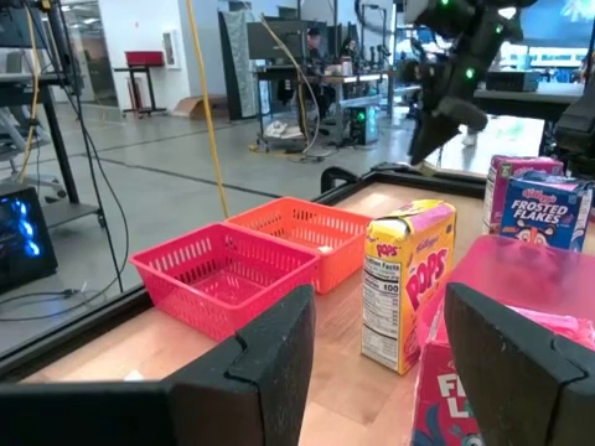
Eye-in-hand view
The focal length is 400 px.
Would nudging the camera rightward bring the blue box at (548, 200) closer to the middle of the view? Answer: yes
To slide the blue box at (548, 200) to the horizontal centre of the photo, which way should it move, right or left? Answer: left
